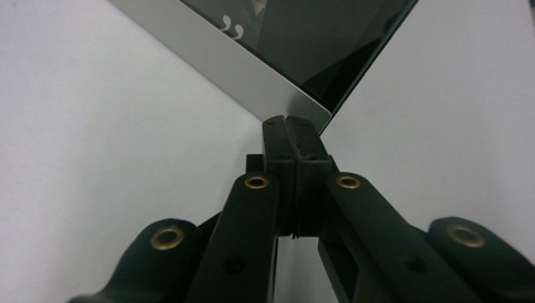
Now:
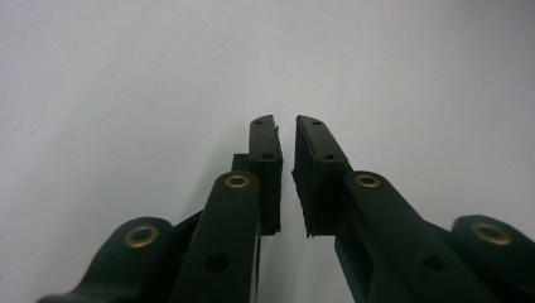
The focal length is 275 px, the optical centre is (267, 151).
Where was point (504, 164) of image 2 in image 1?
[486, 191]
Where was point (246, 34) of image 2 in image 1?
[125, 103]
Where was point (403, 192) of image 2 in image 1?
hidden
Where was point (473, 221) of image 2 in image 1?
on the gripper
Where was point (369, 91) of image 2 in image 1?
hidden
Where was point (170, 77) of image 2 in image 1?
[34, 194]
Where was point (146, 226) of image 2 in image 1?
on the gripper
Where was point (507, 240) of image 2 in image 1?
on the gripper
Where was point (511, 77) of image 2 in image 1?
[483, 59]
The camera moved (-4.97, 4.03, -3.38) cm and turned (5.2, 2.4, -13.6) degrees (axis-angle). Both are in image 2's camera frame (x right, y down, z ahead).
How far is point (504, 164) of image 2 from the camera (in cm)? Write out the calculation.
Same point in image 1: (486, 191)
Lens distortion: small
Corrected for the turn = (486, 191) rotated by (-5.2, -2.4, 13.6) degrees = (455, 264)
Disparity in y = 264 - 164 = 100 px
Pixels from centre = 264 - 151 = 113 px
Depth = (focal length * move down - pixels from centre * move ahead) / disparity = (275 * 4.03 - 113 * (-3.38)) / 100 = (1108.25 - (-381.94)) / 100 = 1490.19 / 100 = 14.9 cm
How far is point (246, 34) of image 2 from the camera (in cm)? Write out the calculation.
Same point in image 1: (125, 103)
Lens distortion: small
Corrected for the turn = (125, 103) rotated by (-5.2, -2.4, 13.6) degrees = (125, 94)
Disparity in x = 125 - 246 = -121 px
Pixels from centre = 125 - 267 = -142 px
Depth = (focal length * move right - pixels from centre * move ahead) / disparity = (275 * (-4.97) - (-142) * (-3.38)) / (-121) = (-1366.75 - 479.96) / (-121) = -1846.71 / (-121) = 15.3 cm
